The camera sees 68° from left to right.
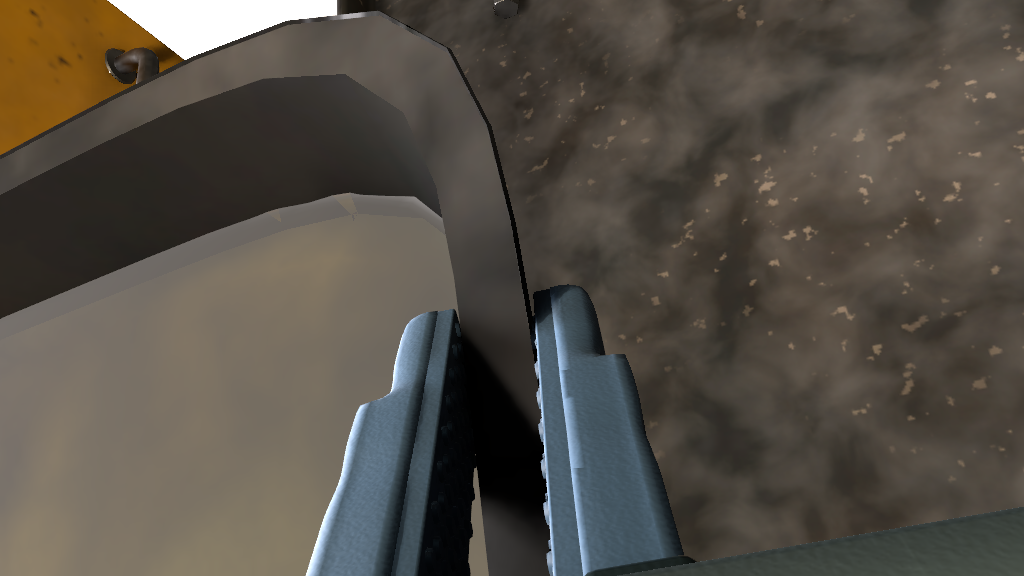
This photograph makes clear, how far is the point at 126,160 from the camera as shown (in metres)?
0.23

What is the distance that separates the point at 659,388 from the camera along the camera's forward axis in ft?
1.48

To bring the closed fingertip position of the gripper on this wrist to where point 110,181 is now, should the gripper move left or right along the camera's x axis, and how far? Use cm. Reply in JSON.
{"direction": "left", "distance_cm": 12.1}

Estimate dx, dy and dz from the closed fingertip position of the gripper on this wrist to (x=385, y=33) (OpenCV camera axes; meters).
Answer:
(-0.028, -0.071, 0.028)

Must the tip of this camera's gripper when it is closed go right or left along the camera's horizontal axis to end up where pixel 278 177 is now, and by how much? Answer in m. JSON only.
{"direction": "left", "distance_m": 0.069}

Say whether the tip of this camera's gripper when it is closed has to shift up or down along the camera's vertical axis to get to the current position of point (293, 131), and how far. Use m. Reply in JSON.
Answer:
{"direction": "up", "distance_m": 0.055}

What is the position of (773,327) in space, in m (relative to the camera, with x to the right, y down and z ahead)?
(0.149, 0.023, 0.437)

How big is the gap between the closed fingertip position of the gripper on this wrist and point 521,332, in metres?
0.02

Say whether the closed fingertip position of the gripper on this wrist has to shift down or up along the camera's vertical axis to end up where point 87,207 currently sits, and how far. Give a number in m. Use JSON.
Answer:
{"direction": "up", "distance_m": 0.036}

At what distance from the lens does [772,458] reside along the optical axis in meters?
0.41

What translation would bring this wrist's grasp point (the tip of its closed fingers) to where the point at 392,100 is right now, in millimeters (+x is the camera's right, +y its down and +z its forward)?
(-26, -53, 22)

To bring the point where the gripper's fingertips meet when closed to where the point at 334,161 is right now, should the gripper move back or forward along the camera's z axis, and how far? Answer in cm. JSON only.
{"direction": "forward", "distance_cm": 6.9}

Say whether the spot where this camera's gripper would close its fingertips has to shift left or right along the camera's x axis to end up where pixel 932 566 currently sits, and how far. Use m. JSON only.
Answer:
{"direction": "right", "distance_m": 0.033}

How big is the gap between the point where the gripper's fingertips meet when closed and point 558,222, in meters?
0.38

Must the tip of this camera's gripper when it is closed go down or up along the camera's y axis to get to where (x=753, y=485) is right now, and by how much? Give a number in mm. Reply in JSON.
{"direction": "down", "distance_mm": 95}

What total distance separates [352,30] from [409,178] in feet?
0.14

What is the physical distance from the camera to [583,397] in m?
0.11

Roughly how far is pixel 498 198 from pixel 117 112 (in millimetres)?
137

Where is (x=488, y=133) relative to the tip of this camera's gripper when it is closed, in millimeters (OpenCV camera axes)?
(-3, -42, 1)

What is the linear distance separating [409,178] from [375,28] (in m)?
0.04
